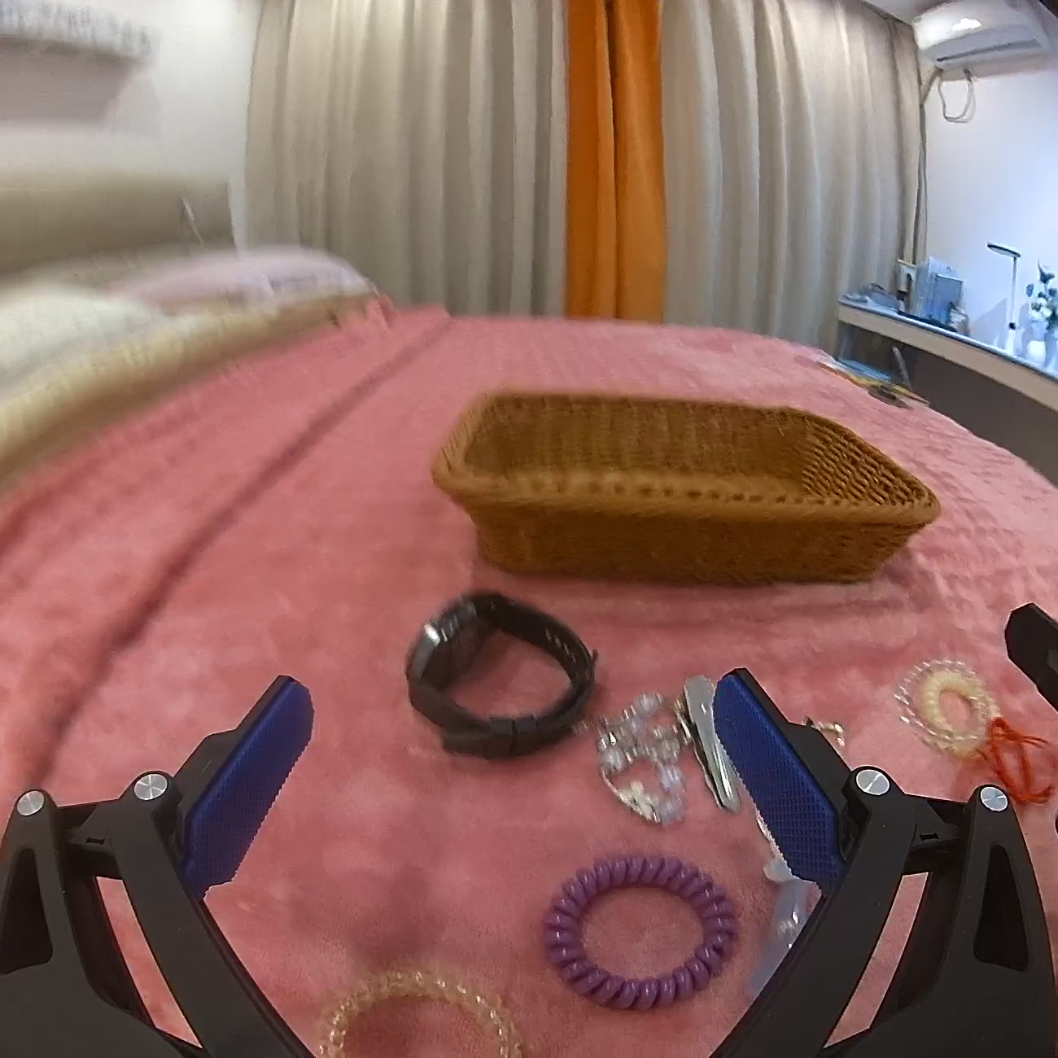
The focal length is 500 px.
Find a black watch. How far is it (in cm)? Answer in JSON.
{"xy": [449, 644], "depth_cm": 18.1}
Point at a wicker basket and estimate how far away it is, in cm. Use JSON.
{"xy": [739, 461], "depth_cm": 36.4}
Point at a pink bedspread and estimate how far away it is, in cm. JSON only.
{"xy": [260, 526], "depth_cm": 30.5}
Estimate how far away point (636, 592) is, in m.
0.253
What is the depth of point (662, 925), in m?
0.109
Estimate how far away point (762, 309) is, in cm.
181.3
